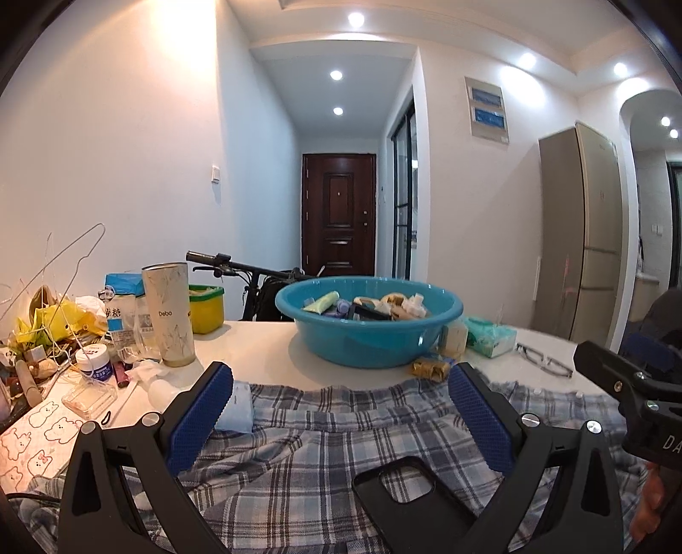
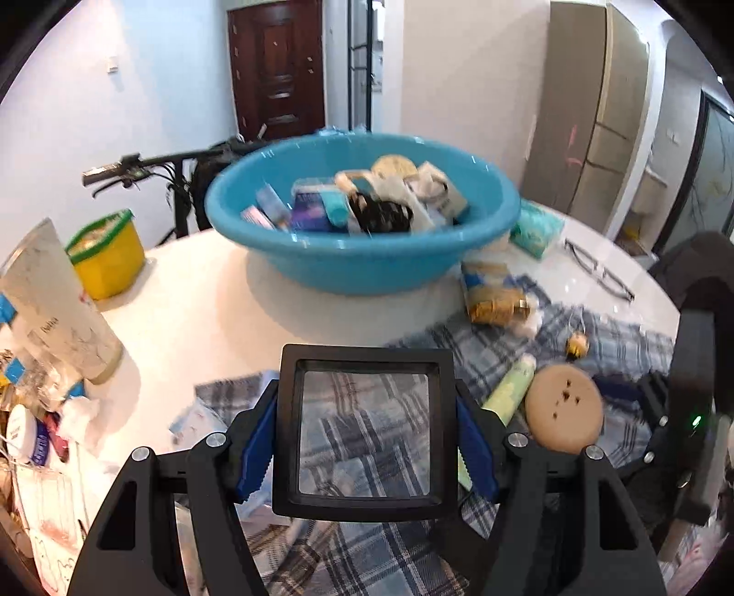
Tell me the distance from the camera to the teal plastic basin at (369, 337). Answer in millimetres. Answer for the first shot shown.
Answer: 352 millimeters
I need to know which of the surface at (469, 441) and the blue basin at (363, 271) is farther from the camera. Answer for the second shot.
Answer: the blue basin at (363, 271)
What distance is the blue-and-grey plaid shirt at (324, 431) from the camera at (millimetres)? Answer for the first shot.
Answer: 258 millimeters
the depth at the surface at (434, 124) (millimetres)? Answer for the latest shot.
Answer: 1246 millimeters
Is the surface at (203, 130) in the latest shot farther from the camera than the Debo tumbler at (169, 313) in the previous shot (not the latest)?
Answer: yes
